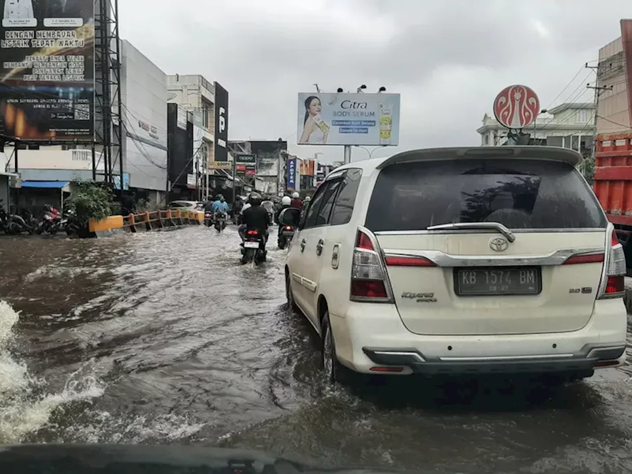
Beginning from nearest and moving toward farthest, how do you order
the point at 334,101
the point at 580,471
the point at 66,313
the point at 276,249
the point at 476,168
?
the point at 580,471 → the point at 476,168 → the point at 66,313 → the point at 276,249 → the point at 334,101

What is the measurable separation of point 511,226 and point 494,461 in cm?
128

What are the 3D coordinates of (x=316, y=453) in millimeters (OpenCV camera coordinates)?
(0, 1121, 2997)

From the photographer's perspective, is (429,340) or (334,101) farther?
(334,101)

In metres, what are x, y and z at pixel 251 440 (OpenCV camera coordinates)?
(-0.36, 1.13, 3.18)

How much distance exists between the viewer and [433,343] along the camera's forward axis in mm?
3236

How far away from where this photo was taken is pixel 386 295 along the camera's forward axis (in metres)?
3.29

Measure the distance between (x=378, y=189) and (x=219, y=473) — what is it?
7.03 feet

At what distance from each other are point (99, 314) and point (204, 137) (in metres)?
44.2

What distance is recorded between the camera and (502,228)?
10.8 feet

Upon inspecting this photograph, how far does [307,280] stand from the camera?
4.85 m

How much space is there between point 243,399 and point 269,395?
19cm

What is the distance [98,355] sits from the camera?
15.9 feet

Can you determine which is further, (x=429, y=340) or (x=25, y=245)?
(x=25, y=245)

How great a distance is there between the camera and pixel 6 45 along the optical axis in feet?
70.7

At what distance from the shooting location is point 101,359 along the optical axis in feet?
15.5

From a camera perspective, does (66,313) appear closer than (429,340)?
No

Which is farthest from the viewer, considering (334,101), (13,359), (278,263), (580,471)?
(334,101)

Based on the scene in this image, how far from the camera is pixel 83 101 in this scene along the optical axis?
22064 millimetres

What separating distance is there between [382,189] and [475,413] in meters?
1.47

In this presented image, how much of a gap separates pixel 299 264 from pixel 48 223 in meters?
14.9

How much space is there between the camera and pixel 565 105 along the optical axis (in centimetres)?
5271

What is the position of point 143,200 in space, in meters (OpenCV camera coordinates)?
(-9.41, -2.00, 30.96)
